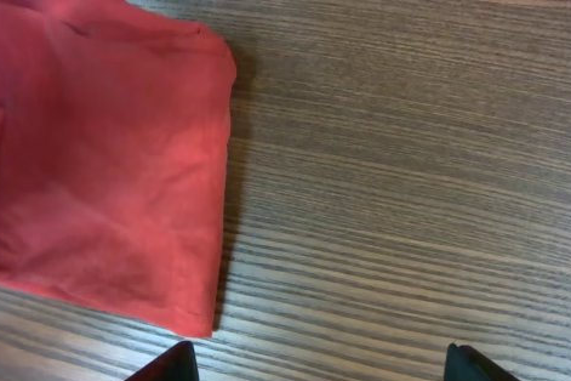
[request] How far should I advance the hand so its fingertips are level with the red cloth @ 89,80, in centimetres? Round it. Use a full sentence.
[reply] Counting only the direction the gripper points, the red cloth @ 89,80 is ahead of the jaw tips by 14 cm.
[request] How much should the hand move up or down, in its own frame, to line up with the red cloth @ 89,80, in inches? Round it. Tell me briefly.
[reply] It's 2 in up in the gripper's frame.
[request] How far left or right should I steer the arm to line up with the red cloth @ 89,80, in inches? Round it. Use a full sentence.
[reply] To be in line with the red cloth @ 89,80, the fingertips should slide 5 in to the left.
